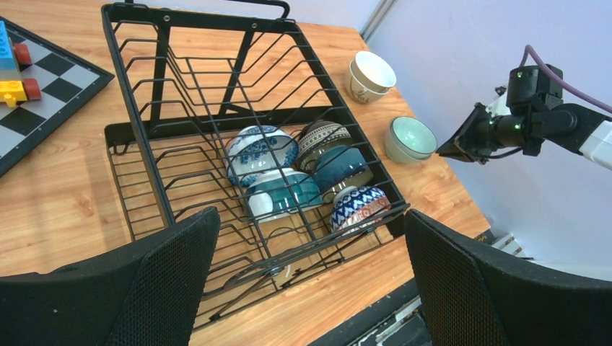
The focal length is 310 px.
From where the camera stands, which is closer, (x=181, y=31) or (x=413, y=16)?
(x=181, y=31)

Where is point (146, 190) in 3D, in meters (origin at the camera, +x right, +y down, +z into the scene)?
(-0.239, 0.021, 0.447)

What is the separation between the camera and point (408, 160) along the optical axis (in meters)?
0.697

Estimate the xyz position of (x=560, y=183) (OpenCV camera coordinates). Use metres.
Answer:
(0.556, 0.016, 0.687)

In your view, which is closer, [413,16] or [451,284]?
[451,284]

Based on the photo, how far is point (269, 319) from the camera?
0.433m

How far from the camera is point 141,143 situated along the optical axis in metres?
0.217

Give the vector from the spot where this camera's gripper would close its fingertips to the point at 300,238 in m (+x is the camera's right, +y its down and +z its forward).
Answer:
(-0.017, 0.086, 0.369)

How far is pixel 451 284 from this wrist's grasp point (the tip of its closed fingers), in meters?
0.070

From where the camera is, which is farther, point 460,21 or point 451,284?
point 460,21

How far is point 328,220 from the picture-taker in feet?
1.799

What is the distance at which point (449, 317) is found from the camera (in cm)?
10.1

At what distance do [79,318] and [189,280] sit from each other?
0.179 ft

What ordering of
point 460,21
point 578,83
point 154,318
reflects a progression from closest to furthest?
point 154,318
point 578,83
point 460,21

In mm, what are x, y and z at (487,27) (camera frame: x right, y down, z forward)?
(424, -359, 741)

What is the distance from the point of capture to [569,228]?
0.691m

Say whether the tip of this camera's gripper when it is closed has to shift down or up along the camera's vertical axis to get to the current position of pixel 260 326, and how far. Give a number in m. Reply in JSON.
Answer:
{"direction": "down", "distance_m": 0.187}

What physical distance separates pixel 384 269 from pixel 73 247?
0.468m

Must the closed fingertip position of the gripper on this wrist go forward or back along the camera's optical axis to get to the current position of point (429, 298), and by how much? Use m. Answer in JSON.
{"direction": "back", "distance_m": 0.031}

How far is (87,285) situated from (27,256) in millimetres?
406

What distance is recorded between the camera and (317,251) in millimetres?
245

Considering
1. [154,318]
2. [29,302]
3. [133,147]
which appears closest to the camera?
[29,302]

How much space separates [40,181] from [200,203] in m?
0.197

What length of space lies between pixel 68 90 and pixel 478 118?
0.678 meters

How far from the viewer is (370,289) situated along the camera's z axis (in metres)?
0.528

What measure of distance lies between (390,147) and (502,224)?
38.3 cm

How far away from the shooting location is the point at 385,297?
0.539 m
